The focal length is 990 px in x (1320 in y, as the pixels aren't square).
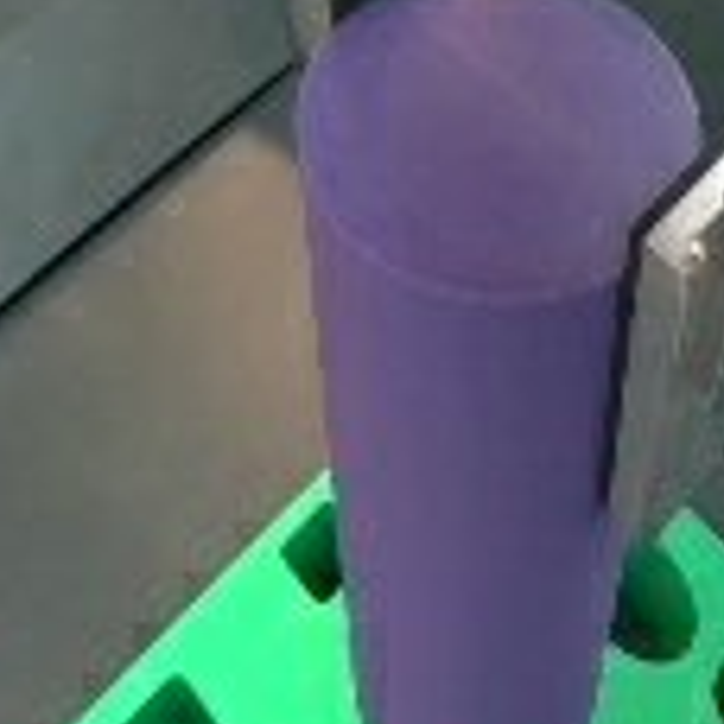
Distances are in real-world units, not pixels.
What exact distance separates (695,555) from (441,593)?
0.823 feet

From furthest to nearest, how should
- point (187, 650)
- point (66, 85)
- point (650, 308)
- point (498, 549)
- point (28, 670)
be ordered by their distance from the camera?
point (66, 85)
point (28, 670)
point (187, 650)
point (498, 549)
point (650, 308)

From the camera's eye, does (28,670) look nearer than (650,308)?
No

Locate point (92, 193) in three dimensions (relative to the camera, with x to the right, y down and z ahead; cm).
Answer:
(-13.9, -6.4, 54.6)

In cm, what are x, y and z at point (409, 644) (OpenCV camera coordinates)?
(0.8, 3.4, 15.7)

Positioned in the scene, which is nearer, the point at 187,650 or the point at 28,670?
the point at 187,650

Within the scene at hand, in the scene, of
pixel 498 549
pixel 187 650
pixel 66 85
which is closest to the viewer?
pixel 498 549

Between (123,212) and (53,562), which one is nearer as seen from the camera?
(53,562)

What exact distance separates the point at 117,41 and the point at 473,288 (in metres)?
0.483

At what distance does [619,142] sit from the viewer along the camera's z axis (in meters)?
0.123

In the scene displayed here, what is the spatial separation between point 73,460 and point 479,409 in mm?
388

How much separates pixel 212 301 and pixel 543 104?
1.323 ft

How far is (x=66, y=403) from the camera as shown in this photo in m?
0.495

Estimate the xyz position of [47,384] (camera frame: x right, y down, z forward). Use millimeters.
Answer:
(-151, 10, 502)

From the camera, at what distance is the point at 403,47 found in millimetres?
136

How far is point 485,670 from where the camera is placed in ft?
0.511

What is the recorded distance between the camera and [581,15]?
138 millimetres

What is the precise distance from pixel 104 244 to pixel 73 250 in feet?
0.054

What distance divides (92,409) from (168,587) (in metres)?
0.088

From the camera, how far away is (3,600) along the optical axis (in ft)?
1.458

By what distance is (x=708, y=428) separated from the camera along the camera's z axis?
0.123m

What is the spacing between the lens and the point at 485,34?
13.6 centimetres

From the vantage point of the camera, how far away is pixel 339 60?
5.30 inches
